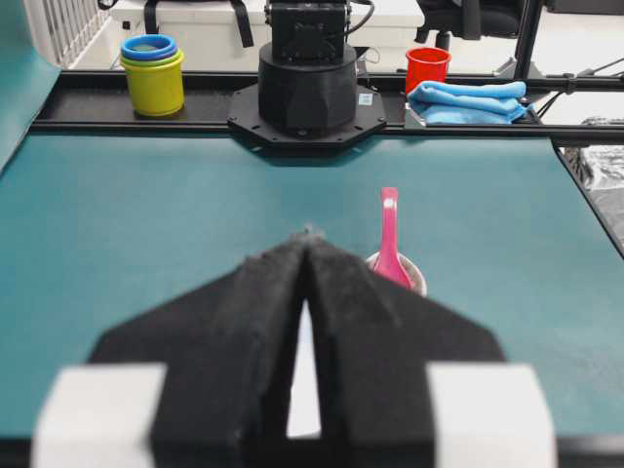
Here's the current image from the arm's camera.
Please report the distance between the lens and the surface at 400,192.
Roughly 702 mm
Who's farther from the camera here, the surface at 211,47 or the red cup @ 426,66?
The surface at 211,47
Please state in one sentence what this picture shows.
The picture shows a robot gripper's view of a teal work surface, with a pink spoon resting in a small white bowl and several items along the far edge.
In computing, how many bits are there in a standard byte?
Eight bits
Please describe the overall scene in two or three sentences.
A teal tabletop fills most of the view, with dark, blurred gripper fingers in the foreground and a small white bowl holding a pink spoon near the middle. Along the far edge are a stack of yellow and blue cups, a black robot base, a red cup and a folded blue cloth. Part of a black chair is visible in the background.
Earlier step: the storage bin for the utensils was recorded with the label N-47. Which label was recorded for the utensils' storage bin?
N-47
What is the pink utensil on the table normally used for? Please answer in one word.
Eating
